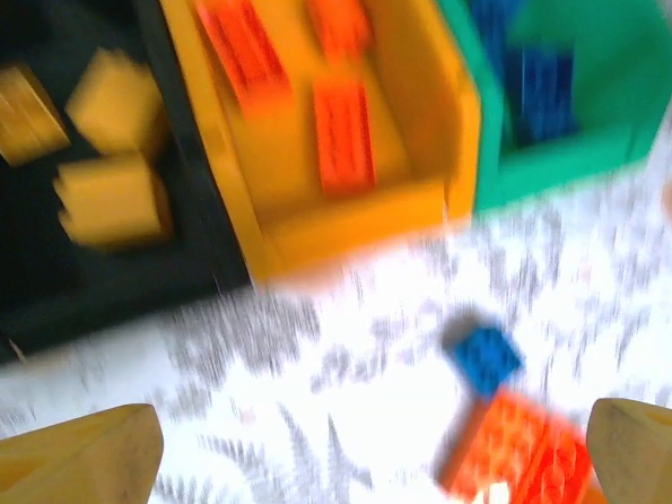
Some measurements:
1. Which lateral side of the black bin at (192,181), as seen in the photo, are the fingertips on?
Right.
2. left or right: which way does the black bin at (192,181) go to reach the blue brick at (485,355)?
Right.
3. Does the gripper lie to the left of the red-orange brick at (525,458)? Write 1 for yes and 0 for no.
1
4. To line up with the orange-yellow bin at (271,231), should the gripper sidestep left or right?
Left.
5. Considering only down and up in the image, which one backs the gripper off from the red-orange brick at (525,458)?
Up.
